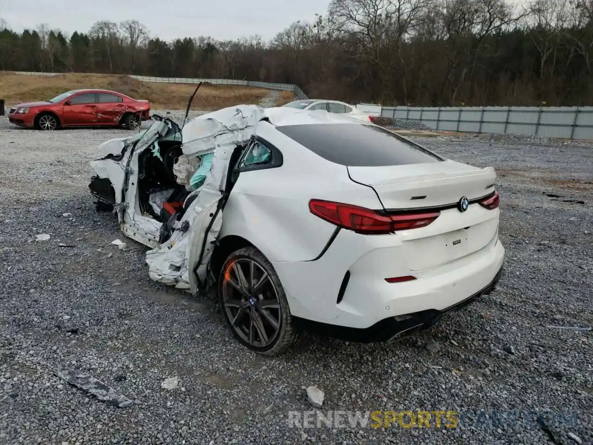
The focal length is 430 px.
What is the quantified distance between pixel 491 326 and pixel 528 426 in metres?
1.06

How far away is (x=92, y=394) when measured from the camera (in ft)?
8.05

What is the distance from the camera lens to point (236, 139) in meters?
3.27

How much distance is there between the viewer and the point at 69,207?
620 cm

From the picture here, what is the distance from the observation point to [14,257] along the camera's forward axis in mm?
4367

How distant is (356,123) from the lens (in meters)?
3.70

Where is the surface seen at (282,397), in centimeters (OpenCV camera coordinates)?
(-8, 102, 250)

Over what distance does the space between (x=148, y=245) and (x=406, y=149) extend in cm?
278

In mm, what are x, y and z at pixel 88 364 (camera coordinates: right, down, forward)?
(-1325, 903, 2721)

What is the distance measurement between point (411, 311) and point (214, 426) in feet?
4.00

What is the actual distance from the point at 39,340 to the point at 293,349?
176 cm

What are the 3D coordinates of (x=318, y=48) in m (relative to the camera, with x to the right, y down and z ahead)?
(3.42, -26.95, 66.44)

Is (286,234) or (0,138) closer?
(286,234)

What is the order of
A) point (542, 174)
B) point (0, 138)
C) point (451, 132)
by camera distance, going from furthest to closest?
1. point (451, 132)
2. point (0, 138)
3. point (542, 174)

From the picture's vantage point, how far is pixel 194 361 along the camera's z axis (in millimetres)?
2803

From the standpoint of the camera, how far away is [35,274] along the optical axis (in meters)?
4.02

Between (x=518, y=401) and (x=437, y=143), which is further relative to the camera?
(x=437, y=143)

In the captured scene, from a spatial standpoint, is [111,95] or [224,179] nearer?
[224,179]

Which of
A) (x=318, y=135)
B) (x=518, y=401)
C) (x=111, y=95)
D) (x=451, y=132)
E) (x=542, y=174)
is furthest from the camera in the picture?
(x=451, y=132)

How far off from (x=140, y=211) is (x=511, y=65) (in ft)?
169

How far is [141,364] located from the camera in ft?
9.02

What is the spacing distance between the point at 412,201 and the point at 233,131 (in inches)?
63.1

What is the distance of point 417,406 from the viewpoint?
96.5 inches
